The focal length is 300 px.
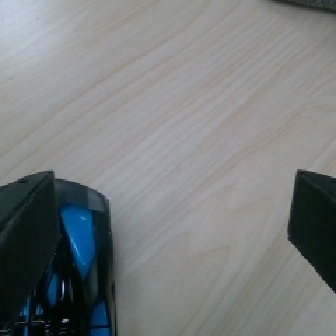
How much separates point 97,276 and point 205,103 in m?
0.136

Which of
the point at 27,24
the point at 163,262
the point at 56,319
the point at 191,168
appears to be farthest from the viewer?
the point at 27,24

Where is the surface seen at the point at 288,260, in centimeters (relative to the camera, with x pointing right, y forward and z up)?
(6.7, 17.3, -5.1)

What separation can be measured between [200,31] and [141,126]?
0.101m

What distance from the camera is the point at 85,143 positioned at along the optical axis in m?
0.187

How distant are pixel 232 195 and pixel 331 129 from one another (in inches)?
3.49

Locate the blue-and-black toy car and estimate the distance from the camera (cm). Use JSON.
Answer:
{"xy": [82, 279], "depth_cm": 12.6}

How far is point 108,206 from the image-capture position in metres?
0.140

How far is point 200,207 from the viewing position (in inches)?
7.06

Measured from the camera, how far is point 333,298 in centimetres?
16.8

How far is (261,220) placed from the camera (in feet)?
0.593

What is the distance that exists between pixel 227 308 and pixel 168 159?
0.293 ft

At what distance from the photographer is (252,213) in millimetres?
182

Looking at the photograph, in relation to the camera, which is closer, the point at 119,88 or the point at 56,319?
the point at 56,319

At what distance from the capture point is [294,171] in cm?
19.8

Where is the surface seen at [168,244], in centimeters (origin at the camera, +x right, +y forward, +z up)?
(0.0, 16.8, -4.2)

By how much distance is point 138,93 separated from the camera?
0.208 meters

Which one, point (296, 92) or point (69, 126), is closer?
point (69, 126)
